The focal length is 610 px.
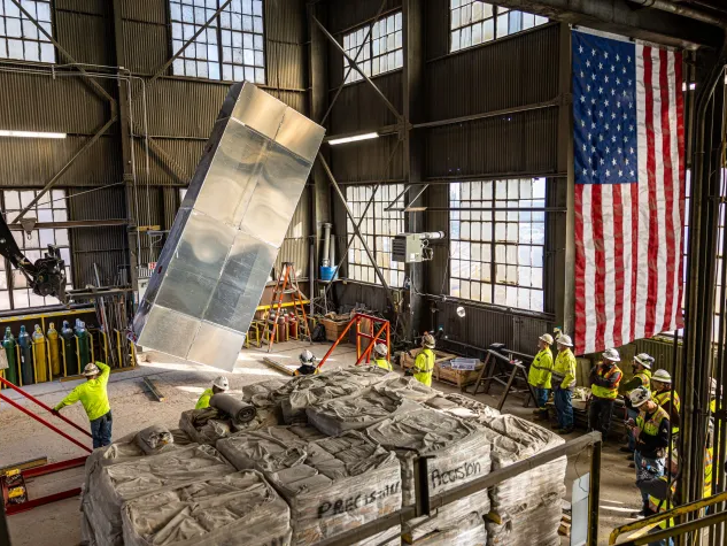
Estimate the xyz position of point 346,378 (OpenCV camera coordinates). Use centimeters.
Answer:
(-24, 147, 841)

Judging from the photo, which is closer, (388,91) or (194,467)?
(194,467)

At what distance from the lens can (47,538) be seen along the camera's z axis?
8.09m

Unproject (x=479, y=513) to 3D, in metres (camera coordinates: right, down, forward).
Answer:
(1.18, 2.45, 6.20)

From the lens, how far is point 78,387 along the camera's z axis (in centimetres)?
951

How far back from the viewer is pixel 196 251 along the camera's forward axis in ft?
34.6

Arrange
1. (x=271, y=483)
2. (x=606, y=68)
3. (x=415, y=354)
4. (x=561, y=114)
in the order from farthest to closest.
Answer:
(x=415, y=354) → (x=561, y=114) → (x=606, y=68) → (x=271, y=483)

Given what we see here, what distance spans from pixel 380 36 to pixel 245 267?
10343mm

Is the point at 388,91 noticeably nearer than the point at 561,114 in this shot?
No

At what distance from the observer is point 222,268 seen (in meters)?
10.9

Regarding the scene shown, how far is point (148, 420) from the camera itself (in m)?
12.5

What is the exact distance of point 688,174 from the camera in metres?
12.1

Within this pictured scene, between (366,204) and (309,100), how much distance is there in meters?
4.24

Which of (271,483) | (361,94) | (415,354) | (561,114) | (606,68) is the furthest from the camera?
(361,94)

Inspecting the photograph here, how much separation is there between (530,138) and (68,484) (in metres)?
11.7

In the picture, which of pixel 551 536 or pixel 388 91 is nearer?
pixel 551 536

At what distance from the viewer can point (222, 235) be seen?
1078 centimetres

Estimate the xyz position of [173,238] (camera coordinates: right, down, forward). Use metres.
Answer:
(-3.40, -0.62, 10.81)

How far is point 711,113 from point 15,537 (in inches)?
392

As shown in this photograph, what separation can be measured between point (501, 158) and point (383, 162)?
184 inches

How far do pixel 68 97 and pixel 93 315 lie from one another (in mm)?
6123

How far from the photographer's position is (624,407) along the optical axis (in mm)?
11169

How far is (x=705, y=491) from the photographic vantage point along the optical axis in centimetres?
733
